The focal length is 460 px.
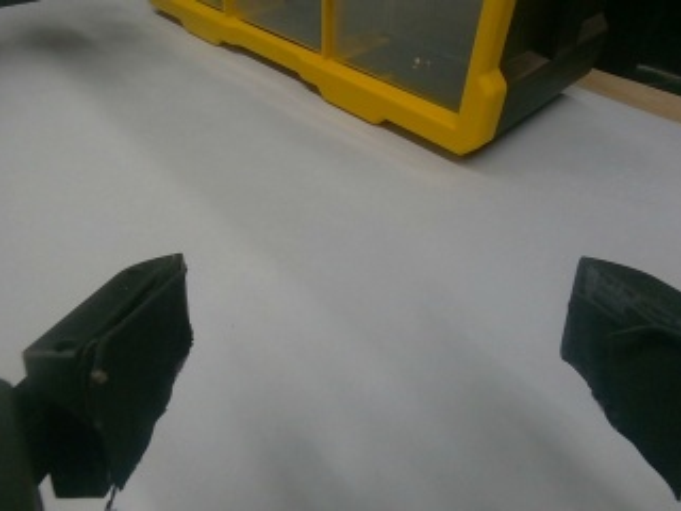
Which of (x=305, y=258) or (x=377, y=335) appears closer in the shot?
(x=377, y=335)

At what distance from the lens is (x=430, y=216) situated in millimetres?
249

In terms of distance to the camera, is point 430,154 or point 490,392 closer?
point 490,392

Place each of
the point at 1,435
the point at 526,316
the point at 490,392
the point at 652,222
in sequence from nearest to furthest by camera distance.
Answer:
the point at 1,435
the point at 490,392
the point at 526,316
the point at 652,222

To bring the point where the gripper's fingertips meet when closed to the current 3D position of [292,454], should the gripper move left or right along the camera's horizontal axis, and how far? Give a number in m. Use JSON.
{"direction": "left", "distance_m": 0.022}

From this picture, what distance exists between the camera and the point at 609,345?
7.9 centimetres

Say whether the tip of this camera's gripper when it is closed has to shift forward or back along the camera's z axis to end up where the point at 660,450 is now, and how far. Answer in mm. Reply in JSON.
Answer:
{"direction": "back", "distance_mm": 41}

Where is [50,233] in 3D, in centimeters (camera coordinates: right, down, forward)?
(-15.0, -1.2, 23.3)

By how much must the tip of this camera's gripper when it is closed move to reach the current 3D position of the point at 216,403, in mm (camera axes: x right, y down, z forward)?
(-52, 47, 58)

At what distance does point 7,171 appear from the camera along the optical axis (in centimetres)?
27.0

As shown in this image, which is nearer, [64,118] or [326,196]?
[326,196]

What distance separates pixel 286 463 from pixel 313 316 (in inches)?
2.48

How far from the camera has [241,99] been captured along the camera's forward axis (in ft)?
1.111

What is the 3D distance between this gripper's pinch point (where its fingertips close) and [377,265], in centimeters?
11.1

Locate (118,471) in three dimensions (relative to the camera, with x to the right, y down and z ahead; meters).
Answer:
(-0.033, 0.032, 0.067)

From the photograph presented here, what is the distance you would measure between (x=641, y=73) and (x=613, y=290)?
186.8cm

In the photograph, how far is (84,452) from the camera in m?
0.064

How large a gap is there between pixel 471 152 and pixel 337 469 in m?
0.212

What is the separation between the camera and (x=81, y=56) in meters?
0.387

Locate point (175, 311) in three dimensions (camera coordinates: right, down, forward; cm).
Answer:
(-3.1, 1.1, 8.5)

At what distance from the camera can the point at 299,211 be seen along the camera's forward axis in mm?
249

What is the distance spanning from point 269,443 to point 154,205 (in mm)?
151

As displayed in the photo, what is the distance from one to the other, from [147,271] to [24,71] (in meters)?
0.391

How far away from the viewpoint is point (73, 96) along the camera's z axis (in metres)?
0.337

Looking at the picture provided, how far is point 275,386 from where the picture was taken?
17.7cm

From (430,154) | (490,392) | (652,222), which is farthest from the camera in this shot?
(430,154)
